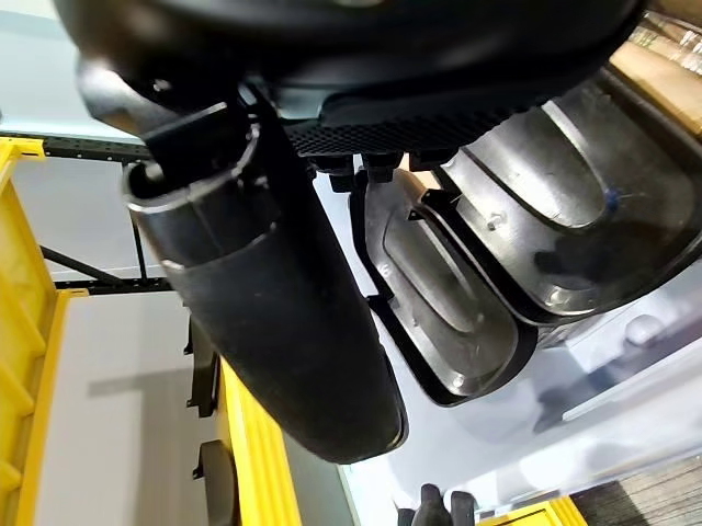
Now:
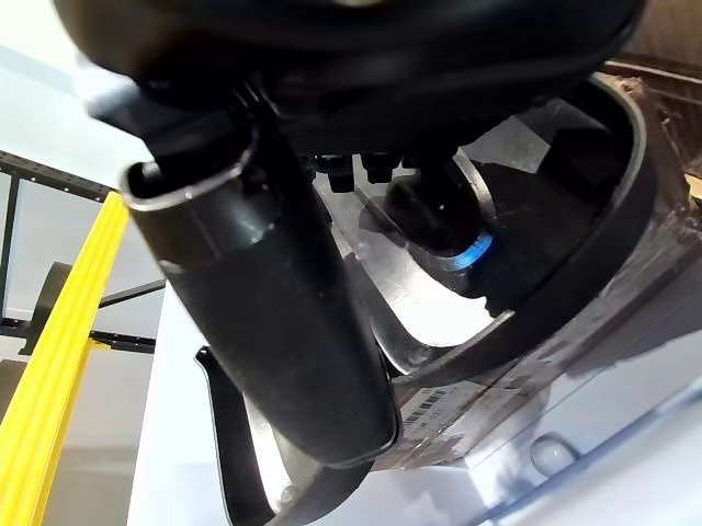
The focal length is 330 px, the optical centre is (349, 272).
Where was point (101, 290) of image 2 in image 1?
hidden
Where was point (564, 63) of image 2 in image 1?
on the gripper
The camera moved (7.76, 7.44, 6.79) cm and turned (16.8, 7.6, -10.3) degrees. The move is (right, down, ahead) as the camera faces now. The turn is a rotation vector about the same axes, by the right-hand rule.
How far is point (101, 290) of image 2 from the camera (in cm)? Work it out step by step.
Same point in image 1: hidden, so can't triangulate
Estimated depth ≈ 61.0 cm
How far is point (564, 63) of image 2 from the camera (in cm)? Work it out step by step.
Same point in image 1: it moves with the camera, so can't triangulate
Estimated depth ≈ 4.8 cm
